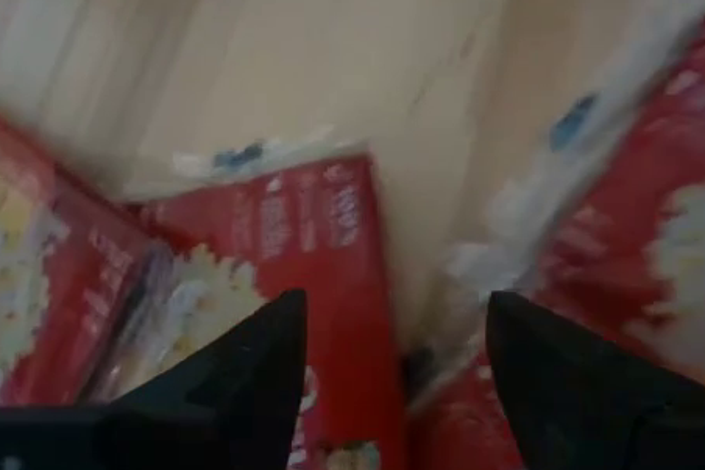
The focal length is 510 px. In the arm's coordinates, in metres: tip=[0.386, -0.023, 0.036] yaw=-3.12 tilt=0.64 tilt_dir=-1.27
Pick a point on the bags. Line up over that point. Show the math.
Bags: pixel (325, 255)
Spot straight below the gripper: (421, 327)
Error right in the picture ≈ -0.024 m
Error up in the picture ≈ 0.019 m
Picture right, in the arm's axes = (cos(yaw), sin(yaw)) = (cos(-3.12), sin(-3.12)) = (-1.000, -0.022)
Picture up, in the arm's axes = (-sin(yaw), cos(yaw)) = (0.022, -1.000)
Move = error right · picture right + error up · picture up = -0.024 · (-1.000, -0.022) + 0.019 · (0.022, -1.000) = (0.024, -0.018) m
New position = tip + move = (0.386, -0.023) + (0.024, -0.018) = (0.410, -0.041) m
Distance to move = √(0.024² + (-0.018)²) = 0.030 m
Lined up to begin with (within 0.02 m)? 0.030 ≥ 0.02, so no
